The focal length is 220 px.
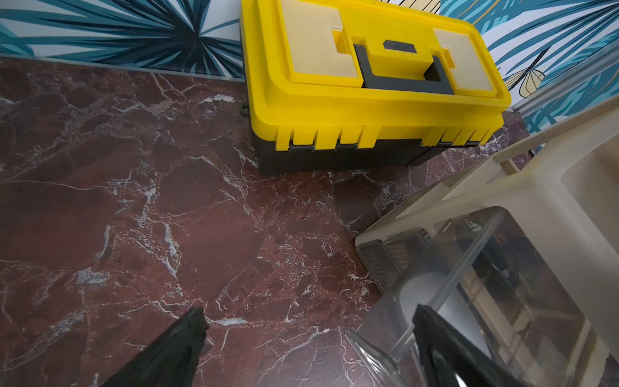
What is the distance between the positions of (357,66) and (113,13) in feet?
1.124

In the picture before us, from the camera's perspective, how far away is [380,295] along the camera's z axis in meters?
0.344

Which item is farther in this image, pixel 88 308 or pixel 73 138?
pixel 73 138

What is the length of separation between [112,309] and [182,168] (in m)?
0.179

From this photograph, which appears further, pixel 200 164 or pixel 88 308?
pixel 200 164

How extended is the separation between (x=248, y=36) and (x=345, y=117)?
5.11 inches

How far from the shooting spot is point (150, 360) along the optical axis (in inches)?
2.56

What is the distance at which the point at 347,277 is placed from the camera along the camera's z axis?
338 millimetres

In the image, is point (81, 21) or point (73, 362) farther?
point (81, 21)

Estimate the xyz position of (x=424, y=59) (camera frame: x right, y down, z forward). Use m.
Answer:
(0.144, -0.155, 0.269)

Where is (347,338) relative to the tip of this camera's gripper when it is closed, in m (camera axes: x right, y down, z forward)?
(0.054, 0.146, 0.216)

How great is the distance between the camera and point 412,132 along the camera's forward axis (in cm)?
27.2

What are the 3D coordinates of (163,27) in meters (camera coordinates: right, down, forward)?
(-0.216, -0.230, 0.321)

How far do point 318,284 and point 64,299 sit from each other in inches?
11.73

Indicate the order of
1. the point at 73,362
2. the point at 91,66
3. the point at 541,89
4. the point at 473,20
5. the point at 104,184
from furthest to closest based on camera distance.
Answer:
1. the point at 541,89
2. the point at 473,20
3. the point at 91,66
4. the point at 104,184
5. the point at 73,362

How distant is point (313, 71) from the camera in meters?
0.211

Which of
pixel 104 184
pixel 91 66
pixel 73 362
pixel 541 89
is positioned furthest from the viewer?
pixel 541 89

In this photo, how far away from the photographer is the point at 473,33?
0.323 meters

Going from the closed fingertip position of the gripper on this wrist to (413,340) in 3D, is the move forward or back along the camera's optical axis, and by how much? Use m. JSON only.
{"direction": "forward", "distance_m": 0.027}

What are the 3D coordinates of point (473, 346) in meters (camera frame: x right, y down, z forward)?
(0.053, 0.046, 0.070)

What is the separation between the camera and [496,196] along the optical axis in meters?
0.156

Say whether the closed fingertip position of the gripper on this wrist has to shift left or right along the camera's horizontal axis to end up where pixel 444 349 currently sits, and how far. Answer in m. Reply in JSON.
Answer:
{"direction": "right", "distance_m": 0.047}

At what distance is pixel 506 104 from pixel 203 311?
18.45 inches

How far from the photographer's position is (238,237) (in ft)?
1.023

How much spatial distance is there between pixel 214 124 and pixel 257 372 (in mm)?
338

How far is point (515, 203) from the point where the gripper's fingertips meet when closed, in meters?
0.155

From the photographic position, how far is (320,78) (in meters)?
0.209
